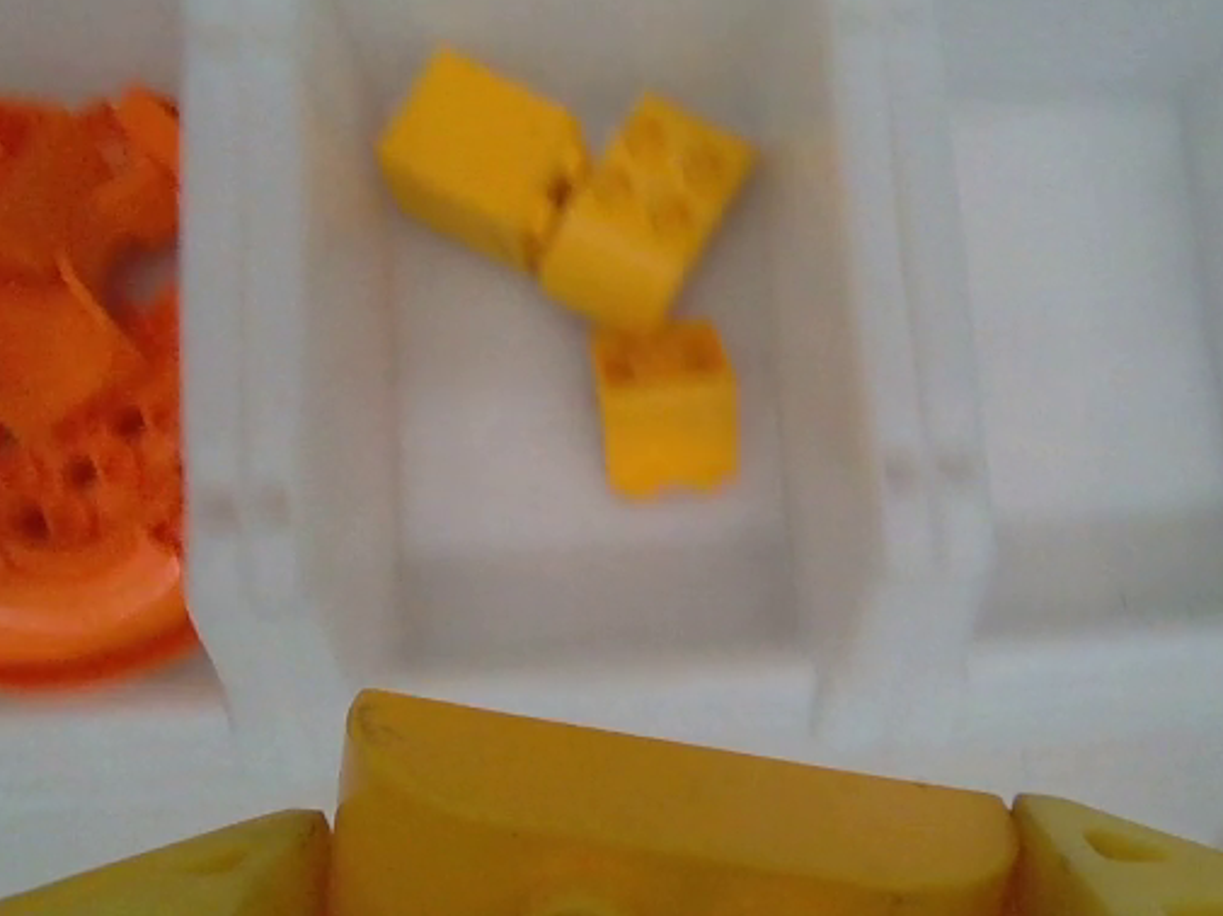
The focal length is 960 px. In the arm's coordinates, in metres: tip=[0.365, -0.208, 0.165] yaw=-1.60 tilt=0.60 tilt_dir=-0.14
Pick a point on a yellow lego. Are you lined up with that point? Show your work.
Yellow lego: at (669, 832)
Going straight down, the gripper lands at: (661, 857)
Offset right in the picture ≈ 0.000 m
Offset up in the picture ≈ 0.006 m
Picture right, in the arm's axes = (cos(yaw), sin(yaw)) = (cos(-1.60), sin(-1.60)) = (-0.029, -1.000)
Picture up, in the arm's axes = (-sin(yaw), cos(yaw)) = (1.000, -0.029)
Move = offset right × picture right + offset up × picture up = 0.000 × (-0.029, -1.000) + 0.006 × (1.000, -0.029) = (0.006, 0.000) m
New position = tip + move = (0.365, -0.208) + (0.006, 0.000) = (0.371, -0.208) m
Distance to move = √(0.006² + 0.000²) = 0.006 m
Lined up (within 0.02 m)? 0.006 < 0.02, so yes
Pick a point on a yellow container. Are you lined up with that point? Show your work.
Yellow container: at (572, 699)
Going straight down, the gripper lands at: (661, 857)
Offset right in the picture ≈ -0.010 m
Offset up in the picture ≈ 0.010 m
Picture right, in the arm's axes = (cos(yaw), sin(yaw)) = (cos(-1.60), sin(-1.60)) = (-0.029, -1.000)
Picture up, in the arm's axes = (-sin(yaw), cos(yaw)) = (1.000, -0.029)
Move = offset right × picture right + offset up × picture up = -0.010 × (-0.029, -1.000) + 0.010 × (1.000, -0.029) = (0.010, 0.010) m
New position = tip + move = (0.365, -0.208) + (0.010, 0.010) = (0.375, -0.198) m
Distance to move = √(0.010² + 0.010²) = 0.014 m
Lined up (within 0.02 m)? 0.014 < 0.02, so yes
